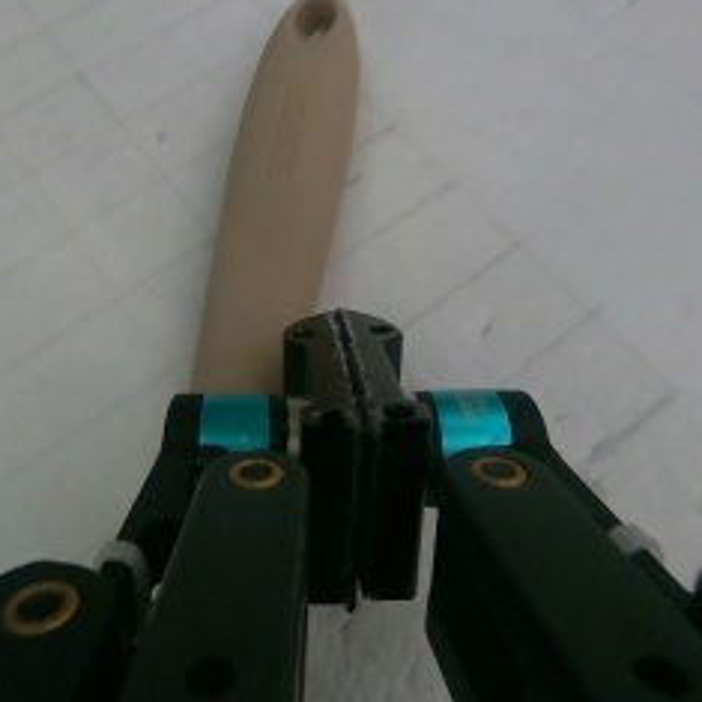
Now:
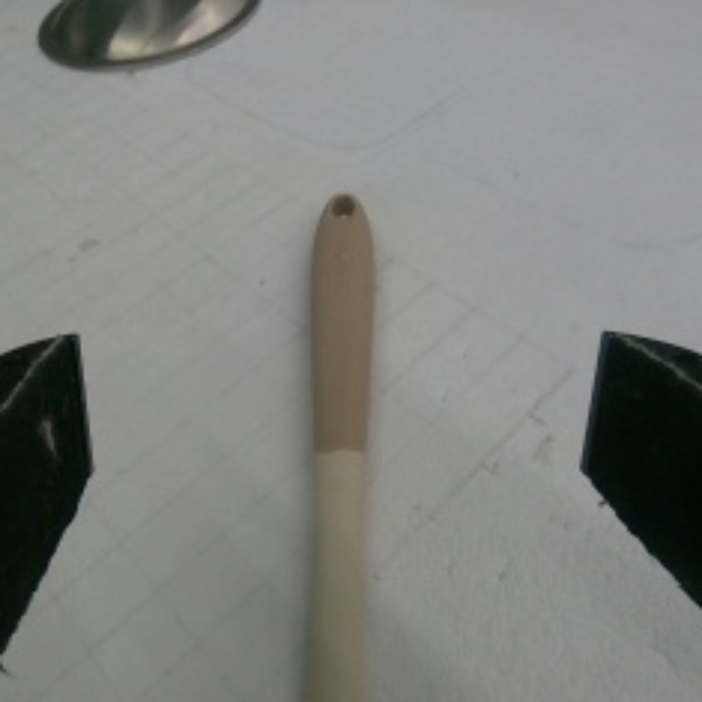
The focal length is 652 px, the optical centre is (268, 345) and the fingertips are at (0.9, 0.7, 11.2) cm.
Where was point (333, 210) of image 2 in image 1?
[297, 19]
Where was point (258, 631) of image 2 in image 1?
out of view
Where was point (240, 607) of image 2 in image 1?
out of view
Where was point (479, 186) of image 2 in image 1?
[565, 14]
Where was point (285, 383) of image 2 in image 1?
[161, 335]
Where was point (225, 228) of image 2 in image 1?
[120, 28]
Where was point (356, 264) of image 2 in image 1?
[322, 129]
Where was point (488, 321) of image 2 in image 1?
[539, 272]
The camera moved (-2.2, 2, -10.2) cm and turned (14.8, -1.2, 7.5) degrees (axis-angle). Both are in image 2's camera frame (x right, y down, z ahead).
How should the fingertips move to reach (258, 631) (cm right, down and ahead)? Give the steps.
Same point in image 1: out of view, so can't triangulate
Estimated depth ≈ 17.4 cm
Right of the camera = (x - centre x) · depth / focal length = (258 - 268) · 17.4 / 652 = -0.3 cm
Down from the camera = (y - centre y) · depth / focal length = (631 - 345) · 17.4 / 652 = 7.6 cm
Offset = (right, down, depth) - fingertips = (-0.3, 7.6, 17.4) - (0.9, 0.7, 11.2) = (-1.2, 6.9, 6.2) cm
Between the fingers? no
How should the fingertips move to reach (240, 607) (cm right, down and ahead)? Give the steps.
Same point in image 1: out of view, so can't triangulate
Estimated depth ≈ 17.9 cm
Right of the camera = (x - centre x) · depth / focal length = (240 - 268) · 17.9 / 652 = -0.8 cm
Down from the camera = (y - centre y) · depth / focal length = (607 - 345) · 17.9 / 652 = 7.2 cm
Offset = (right, down, depth) - fingertips = (-0.8, 7.2, 17.9) - (0.9, 0.7, 11.2) = (-1.7, 6.5, 6.7) cm
Between the fingers? no
